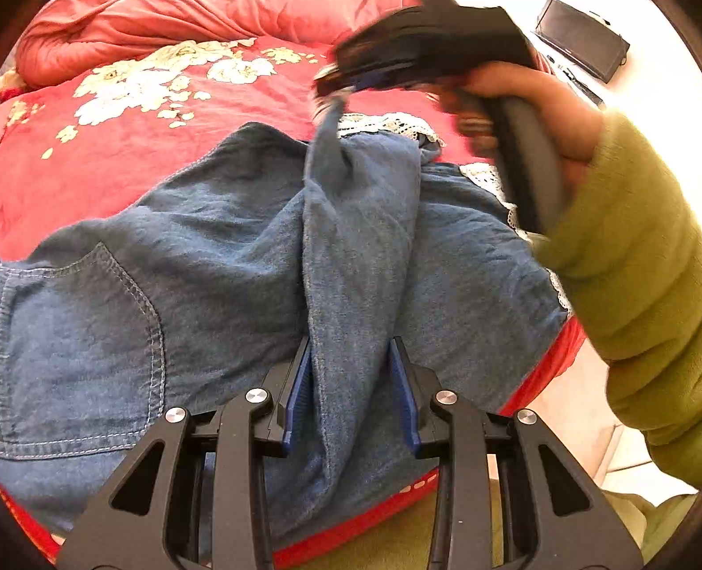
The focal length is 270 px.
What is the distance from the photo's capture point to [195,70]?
255 millimetres

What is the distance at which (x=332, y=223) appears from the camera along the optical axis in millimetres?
132

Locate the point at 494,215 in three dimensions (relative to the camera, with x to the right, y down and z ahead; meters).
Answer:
(0.134, -0.065, 0.225)

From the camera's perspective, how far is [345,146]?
6.79 inches

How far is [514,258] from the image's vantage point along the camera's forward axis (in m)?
0.20

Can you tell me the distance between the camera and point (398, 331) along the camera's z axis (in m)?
0.13

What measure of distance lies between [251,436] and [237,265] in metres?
0.07

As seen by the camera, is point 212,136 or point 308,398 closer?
point 308,398

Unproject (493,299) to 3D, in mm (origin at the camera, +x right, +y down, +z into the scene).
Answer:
(96, 10, 165)

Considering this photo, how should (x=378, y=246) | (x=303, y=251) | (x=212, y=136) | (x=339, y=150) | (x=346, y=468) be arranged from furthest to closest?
(x=212, y=136)
(x=339, y=150)
(x=378, y=246)
(x=303, y=251)
(x=346, y=468)

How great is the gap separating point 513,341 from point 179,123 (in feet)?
1.08

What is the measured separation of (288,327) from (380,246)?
0.06 m

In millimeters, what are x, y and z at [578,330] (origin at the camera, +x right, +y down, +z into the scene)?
(250, 51, 220)

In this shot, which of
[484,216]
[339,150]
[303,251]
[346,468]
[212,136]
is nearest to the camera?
[346,468]

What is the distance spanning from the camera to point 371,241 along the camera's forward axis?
0.14 meters

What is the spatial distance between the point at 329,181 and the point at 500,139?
102 millimetres

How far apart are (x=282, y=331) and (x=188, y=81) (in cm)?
35.4

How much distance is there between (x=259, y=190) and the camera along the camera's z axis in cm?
15.3

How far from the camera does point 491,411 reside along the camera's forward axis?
0.421 feet

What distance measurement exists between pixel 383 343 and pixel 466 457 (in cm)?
7.0

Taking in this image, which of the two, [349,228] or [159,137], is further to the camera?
[159,137]

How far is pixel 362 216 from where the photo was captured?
14.5 centimetres

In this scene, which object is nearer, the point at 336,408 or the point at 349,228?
the point at 336,408
